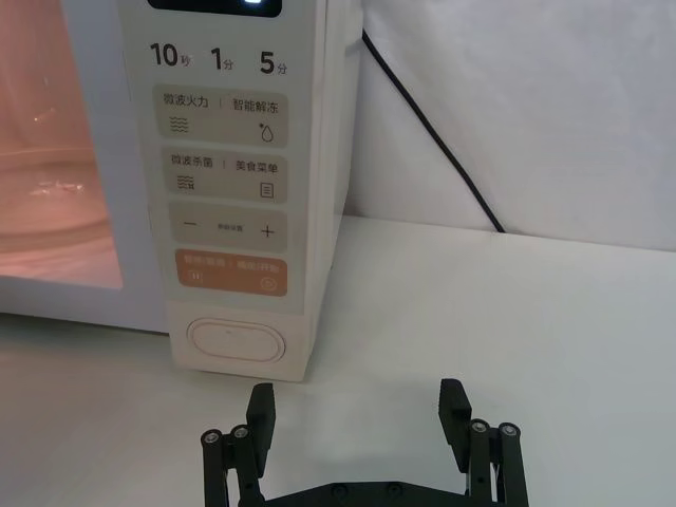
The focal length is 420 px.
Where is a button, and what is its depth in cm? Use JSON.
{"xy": [238, 342], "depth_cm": 24.0}
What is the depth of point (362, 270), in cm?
40.3
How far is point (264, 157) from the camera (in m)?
0.183
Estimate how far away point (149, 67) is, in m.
0.169
